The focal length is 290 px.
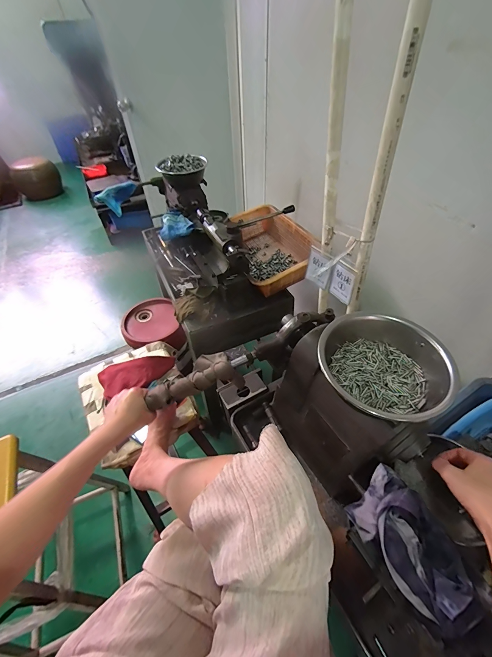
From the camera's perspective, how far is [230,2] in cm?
108.5

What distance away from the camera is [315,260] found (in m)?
0.688

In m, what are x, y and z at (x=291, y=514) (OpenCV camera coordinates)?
(0.052, 0.212, 0.330)

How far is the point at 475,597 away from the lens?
313 millimetres

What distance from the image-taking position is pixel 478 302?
0.690 meters

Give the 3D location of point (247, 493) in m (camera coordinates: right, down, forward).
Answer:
(0.002, 0.204, 0.359)

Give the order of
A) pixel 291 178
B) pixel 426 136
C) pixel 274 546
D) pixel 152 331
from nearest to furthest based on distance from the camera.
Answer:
1. pixel 274 546
2. pixel 426 136
3. pixel 291 178
4. pixel 152 331

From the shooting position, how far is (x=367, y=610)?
18.75 inches

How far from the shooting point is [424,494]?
0.446m

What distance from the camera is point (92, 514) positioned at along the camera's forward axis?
115.6 centimetres

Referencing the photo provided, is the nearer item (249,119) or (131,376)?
(131,376)

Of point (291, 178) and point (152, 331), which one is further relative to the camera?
point (152, 331)

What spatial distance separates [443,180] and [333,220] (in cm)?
31.4

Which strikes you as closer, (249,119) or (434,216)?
(434,216)

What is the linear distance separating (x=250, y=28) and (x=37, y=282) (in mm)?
2289

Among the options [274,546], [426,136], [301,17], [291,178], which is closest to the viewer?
[274,546]

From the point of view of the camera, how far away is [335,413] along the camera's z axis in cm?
50.0

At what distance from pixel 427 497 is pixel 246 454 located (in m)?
0.289

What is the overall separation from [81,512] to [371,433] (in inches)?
49.21

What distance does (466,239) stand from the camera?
688 mm

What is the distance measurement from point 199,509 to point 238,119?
1.545m

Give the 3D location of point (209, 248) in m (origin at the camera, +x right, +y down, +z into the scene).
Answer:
(-0.122, -0.268, 0.975)

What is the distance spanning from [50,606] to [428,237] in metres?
1.228
